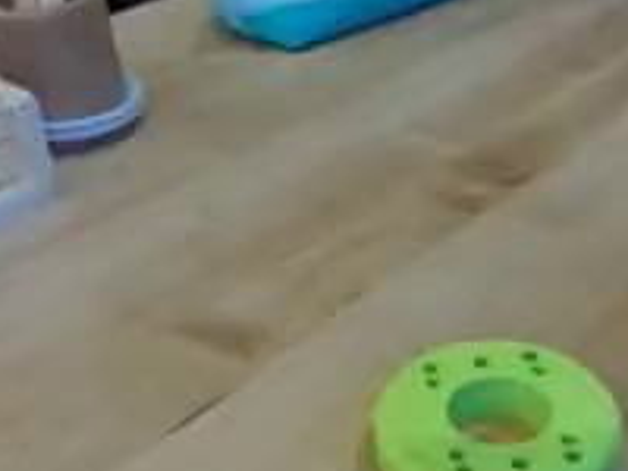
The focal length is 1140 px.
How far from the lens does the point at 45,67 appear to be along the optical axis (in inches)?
23.56

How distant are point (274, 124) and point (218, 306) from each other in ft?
0.55

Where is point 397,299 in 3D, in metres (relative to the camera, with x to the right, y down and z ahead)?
(0.036, 0.027, 0.497)

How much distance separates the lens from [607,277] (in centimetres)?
50.4

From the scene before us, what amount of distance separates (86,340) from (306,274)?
0.10 meters

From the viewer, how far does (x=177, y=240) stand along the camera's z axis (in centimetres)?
54.4

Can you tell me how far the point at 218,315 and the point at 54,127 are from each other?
16.6 cm

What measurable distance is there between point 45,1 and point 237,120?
105mm

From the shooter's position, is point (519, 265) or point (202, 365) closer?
point (202, 365)

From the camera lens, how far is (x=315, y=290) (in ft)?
1.66

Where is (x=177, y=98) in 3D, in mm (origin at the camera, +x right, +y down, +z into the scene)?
(-70, -72, 668)

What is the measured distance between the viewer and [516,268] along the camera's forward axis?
1.688 feet

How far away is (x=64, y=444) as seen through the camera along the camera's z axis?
43.0 cm

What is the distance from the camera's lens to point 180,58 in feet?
2.35

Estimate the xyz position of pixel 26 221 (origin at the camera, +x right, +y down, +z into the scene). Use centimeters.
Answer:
(-12.5, -0.4, 56.4)

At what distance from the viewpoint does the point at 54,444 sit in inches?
16.95

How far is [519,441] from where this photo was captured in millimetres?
409

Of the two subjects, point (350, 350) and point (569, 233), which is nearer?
point (350, 350)

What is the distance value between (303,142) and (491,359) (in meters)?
0.23

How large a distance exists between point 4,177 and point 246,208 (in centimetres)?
10.6

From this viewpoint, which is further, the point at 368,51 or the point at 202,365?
the point at 368,51

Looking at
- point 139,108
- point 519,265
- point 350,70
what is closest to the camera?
point 519,265

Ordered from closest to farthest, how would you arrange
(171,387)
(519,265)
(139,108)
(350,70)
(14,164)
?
(171,387) → (519,265) → (14,164) → (139,108) → (350,70)
